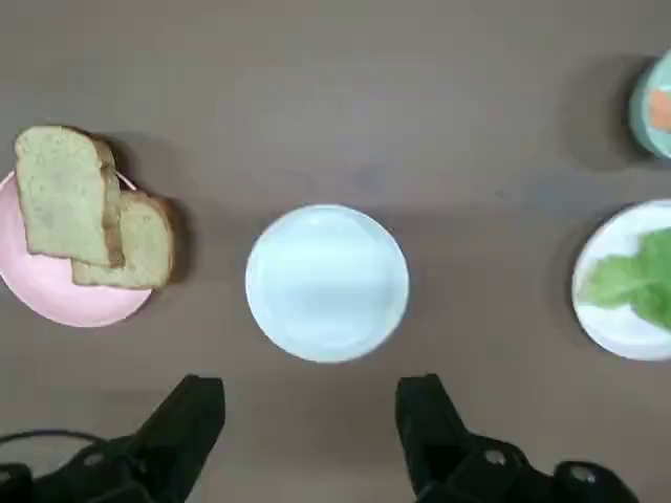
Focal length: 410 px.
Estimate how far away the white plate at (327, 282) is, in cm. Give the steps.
Real size ≈ 18.8 cm
Edge pixels: (245, 283), (408, 283)
Size in the image = 408 - 245 = 163 px
Depth = focal length * real size / size in the image = 410 * 18.8 / 163 = 47.3 cm
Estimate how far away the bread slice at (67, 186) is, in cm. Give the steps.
Real size ≈ 13.8 cm
Edge pixels: (65, 127), (71, 256)
Size in the image = sqrt((71 - 65)^2 + (256 - 127)^2) = 129 px
Depth = focal length * real size / size in the image = 410 * 13.8 / 129 = 43.9 cm
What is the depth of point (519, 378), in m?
0.499
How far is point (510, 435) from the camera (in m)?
0.517
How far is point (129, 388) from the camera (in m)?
0.523
